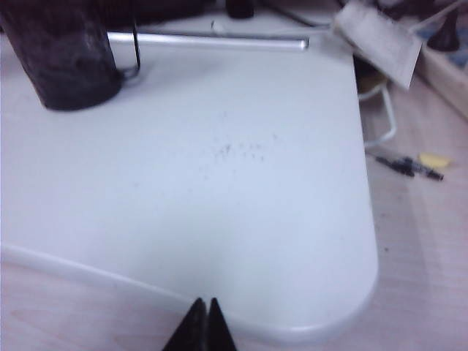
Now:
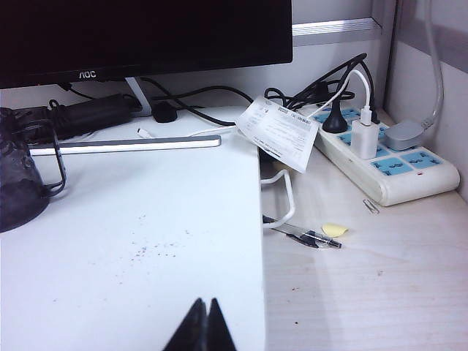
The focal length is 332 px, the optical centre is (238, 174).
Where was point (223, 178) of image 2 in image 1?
[313, 84]
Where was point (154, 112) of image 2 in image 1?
[229, 7]
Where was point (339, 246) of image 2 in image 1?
[441, 177]
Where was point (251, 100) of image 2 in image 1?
[342, 3]
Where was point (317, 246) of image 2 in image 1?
[413, 175]
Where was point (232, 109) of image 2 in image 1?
[320, 10]
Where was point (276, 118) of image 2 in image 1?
[375, 23]
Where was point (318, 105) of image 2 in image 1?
[421, 18]
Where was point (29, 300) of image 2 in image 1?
[110, 181]
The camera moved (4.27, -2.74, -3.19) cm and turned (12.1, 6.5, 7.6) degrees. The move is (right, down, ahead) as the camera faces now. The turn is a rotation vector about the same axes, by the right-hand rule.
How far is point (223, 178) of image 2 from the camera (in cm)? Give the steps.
Same point in image 1: (313, 84)
Lens distortion: small
With the camera's turn undone = (313, 84) rotated by (-12.1, -6.5, -7.6) degrees = (265, 151)
Shift in x = 265 - 223 = 42 px
Pixels from centre = 265 - 238 = 27 px
Depth = (focal length * move right - pixels from centre * move ahead) / shift = (332 * 4.27 - 27 * (-3.19)) / 42 = (1417.64 - (-86.13)) / 42 = 1503.77 / 42 = 35.8 cm
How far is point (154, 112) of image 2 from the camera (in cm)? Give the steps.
Same point in image 1: (229, 7)
Lens distortion: small
With the camera's turn undone = (229, 7) rotated by (-12.1, -6.5, -7.6) degrees = (177, 91)
Shift in x = 177 - 154 = 23 px
Pixels from centre = 177 - 238 = -61 px
Depth = (focal length * move right - pixels from centre * move ahead) / shift = (332 * 4.27 - (-61) * (-3.19)) / 23 = (1417.64 - 194.59) / 23 = 1223.05 / 23 = 53.2 cm
